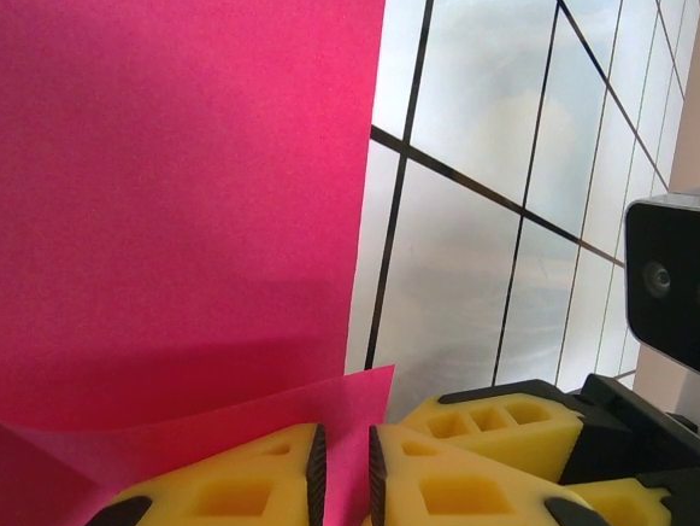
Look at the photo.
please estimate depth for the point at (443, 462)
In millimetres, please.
Somewhere near 73 millimetres.
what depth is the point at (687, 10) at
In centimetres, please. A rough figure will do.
About 47 centimetres.
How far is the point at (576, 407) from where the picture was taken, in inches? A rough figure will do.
5 inches, roughly.
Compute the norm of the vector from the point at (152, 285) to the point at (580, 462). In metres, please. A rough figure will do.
Around 0.12 metres.
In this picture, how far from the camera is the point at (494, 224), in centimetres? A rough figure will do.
Looks like 20 centimetres.
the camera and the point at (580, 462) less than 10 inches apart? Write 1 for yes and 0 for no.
1
